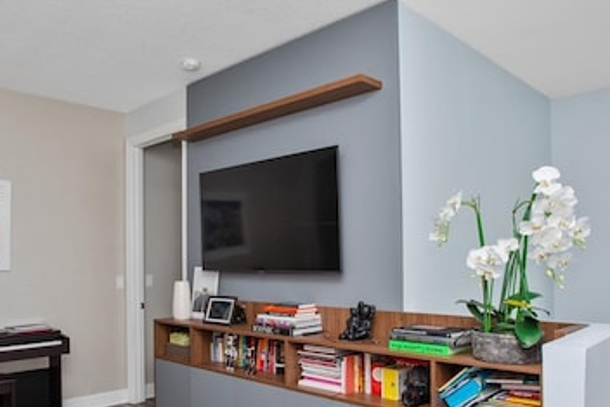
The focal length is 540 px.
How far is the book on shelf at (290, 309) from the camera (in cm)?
341.6
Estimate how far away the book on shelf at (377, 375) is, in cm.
285.5
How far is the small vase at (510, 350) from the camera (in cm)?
225.2
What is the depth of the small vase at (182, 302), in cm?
403.5
